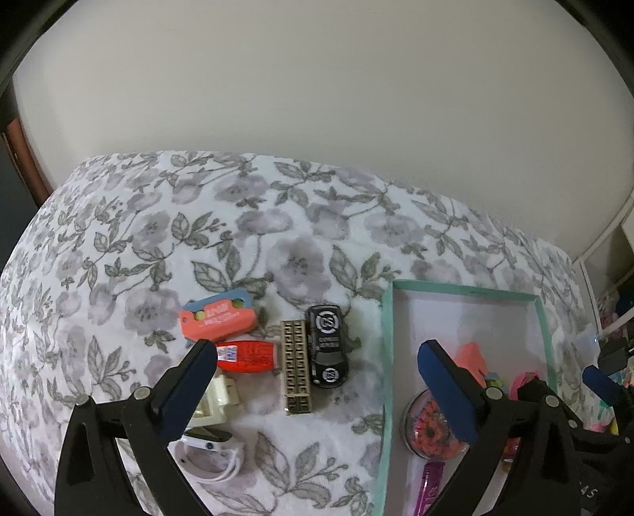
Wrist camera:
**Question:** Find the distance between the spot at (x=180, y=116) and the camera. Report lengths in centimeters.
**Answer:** The camera is 33.8 cm from the spot at (x=180, y=116).

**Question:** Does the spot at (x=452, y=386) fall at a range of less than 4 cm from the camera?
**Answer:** No

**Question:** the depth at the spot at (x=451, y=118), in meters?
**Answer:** The camera is 0.258 m from the spot at (x=451, y=118).

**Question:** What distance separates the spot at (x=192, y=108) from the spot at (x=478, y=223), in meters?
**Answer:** About 0.529 m, straight-line.

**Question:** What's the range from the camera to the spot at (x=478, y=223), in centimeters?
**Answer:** The camera is 31.7 cm from the spot at (x=478, y=223).

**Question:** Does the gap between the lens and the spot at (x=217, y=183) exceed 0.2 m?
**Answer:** Yes

